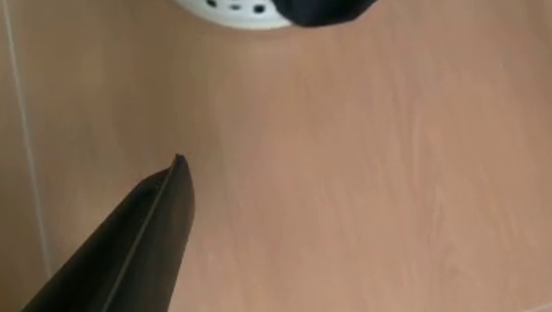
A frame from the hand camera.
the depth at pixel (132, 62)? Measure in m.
roughly 0.750 m
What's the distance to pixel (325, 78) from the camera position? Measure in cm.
roughly 75.3 cm
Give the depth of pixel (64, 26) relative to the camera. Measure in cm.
roughly 76.0 cm
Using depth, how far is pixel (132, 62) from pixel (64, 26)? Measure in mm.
roughly 103 mm
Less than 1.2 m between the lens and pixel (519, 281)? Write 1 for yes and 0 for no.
1
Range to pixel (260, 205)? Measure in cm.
roughly 70.3 cm
